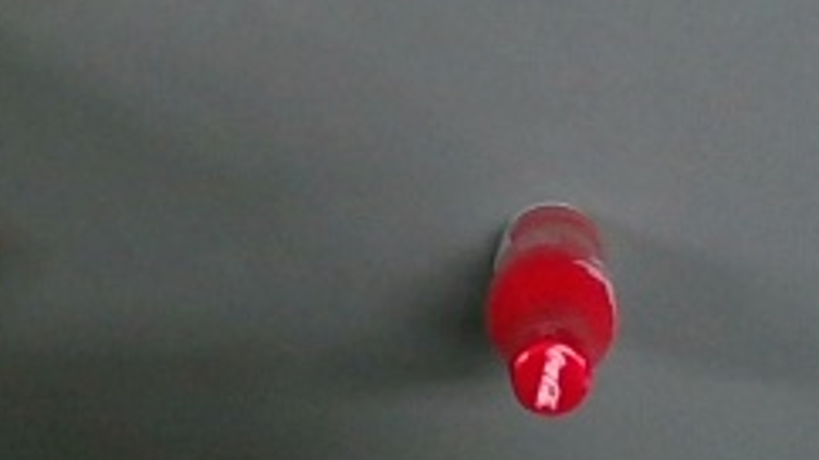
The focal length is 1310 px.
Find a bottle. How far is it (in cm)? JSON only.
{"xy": [546, 312], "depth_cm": 47.5}
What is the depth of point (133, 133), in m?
0.63
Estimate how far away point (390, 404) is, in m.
0.64
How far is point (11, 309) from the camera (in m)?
0.64
